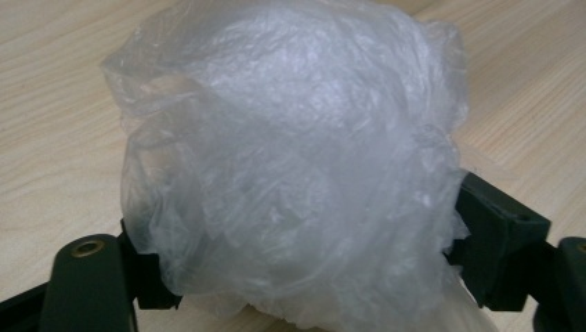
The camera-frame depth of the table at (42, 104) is 5.9 inches.
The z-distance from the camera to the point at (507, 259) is 2.7 inches.
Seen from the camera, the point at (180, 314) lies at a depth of 3.7 inches.
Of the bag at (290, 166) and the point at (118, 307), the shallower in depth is the point at (118, 307).
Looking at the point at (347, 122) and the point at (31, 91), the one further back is the point at (31, 91).
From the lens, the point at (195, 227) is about 2.7 inches away.
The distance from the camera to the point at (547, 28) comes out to 8.4 inches.
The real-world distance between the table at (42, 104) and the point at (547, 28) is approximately 12.8 inches.
